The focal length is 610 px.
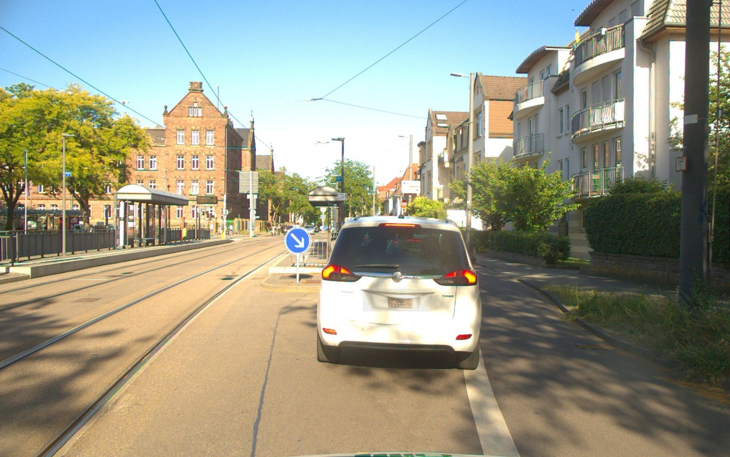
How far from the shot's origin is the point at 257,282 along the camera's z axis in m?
16.3

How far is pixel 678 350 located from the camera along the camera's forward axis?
7.30 m

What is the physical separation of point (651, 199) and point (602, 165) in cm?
1280

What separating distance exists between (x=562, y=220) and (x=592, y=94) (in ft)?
25.6

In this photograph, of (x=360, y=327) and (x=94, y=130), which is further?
(x=94, y=130)

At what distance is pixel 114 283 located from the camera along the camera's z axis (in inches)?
635

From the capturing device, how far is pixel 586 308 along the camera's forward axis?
35.6ft

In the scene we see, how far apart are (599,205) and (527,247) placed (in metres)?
6.74

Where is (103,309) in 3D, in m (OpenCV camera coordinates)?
(-4.87, 1.47, 11.21)

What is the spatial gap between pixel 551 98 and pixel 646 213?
66.1ft

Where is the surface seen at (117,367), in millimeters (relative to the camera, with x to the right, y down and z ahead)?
(-2763, 1476, 6687)

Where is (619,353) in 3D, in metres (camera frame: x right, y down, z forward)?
(3.22, 1.59, 7.94)

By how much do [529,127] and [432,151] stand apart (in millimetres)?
29147

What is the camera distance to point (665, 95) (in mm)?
23877

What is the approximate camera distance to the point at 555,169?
113 feet

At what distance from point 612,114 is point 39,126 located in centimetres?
4957

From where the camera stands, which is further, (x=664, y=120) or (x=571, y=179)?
(x=571, y=179)

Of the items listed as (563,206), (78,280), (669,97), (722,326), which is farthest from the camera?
(563,206)

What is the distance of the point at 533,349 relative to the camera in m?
8.05

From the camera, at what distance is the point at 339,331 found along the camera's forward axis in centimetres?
629

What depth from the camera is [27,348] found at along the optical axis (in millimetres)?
7601

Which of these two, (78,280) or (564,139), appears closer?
(78,280)

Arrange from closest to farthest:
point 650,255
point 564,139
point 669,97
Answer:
point 650,255, point 669,97, point 564,139
